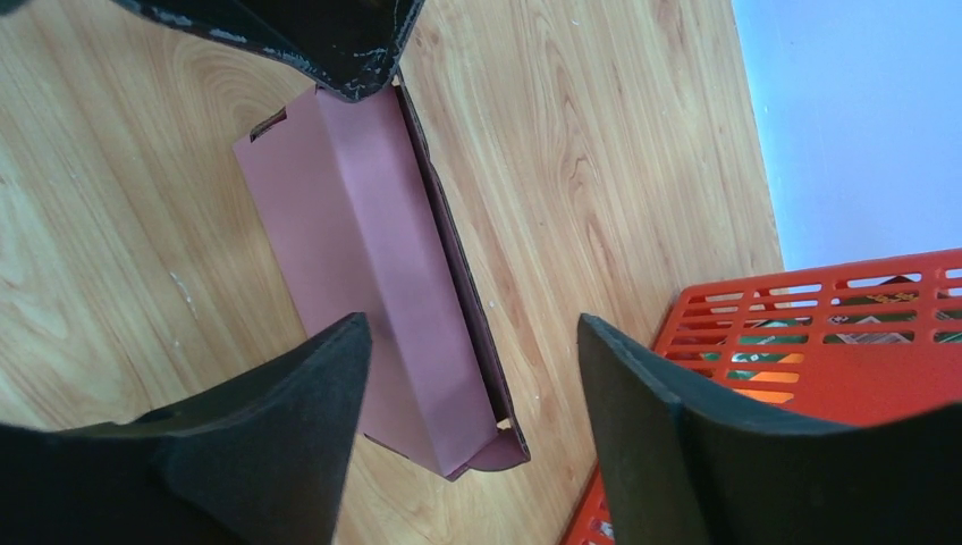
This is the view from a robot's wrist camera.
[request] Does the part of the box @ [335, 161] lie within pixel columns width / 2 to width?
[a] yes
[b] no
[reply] b
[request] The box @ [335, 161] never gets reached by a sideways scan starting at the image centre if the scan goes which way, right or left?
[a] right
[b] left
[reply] a
